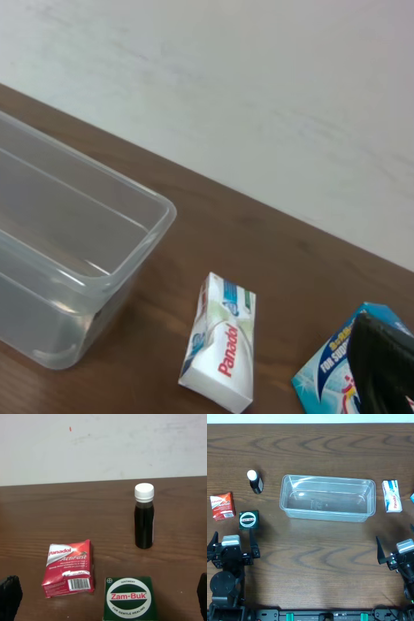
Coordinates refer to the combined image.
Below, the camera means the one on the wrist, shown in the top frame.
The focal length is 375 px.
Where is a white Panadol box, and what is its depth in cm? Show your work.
Pixel: (221, 343)
Endpoints: (191, 334), (253, 349)
Apparent size = sqrt((253 - 191)**2 + (349 - 334)**2) = 64 px
Actual size ~ 5.0 cm
Distance from the camera = focal length * actual size / apparent size = 375 * 5.0 / 64 = 29.3 cm
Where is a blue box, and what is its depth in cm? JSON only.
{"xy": [340, 370], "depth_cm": 28.0}
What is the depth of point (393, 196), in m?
0.56
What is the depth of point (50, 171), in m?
0.34
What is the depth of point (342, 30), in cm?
49.6
